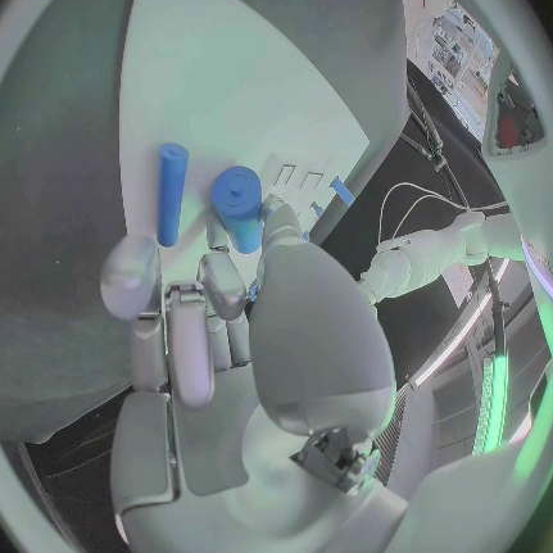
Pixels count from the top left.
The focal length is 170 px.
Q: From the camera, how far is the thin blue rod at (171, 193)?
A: The distance from the camera to the thin blue rod at (171, 193) is 7.8 cm.
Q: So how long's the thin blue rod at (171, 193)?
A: In the real world, the longest dimension of the thin blue rod at (171, 193) is about 4.9 cm.
